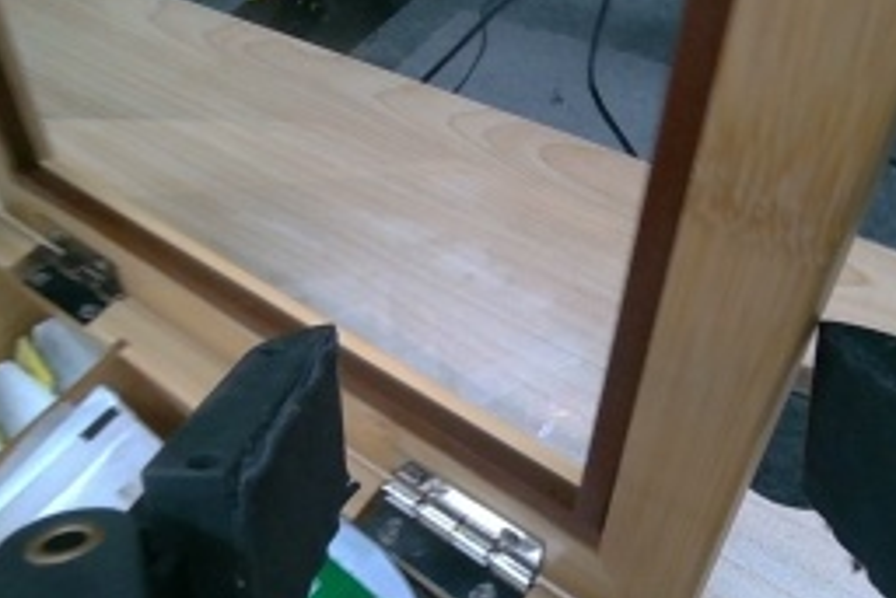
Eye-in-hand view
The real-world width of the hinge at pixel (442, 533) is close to 18 mm.
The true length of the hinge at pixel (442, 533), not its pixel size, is 38 mm.
